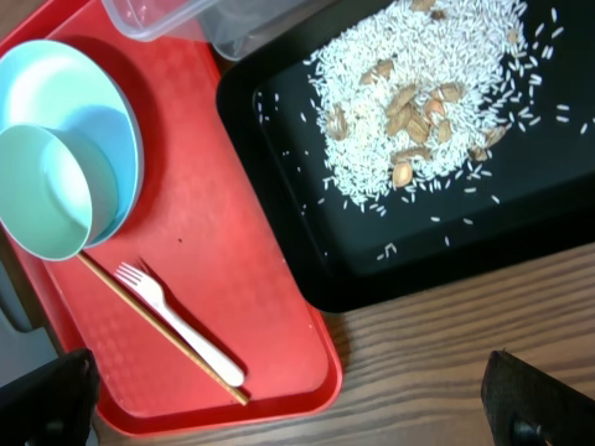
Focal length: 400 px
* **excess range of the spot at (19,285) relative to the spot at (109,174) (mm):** 105
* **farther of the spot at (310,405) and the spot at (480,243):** spot at (310,405)
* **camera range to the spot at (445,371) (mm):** 313
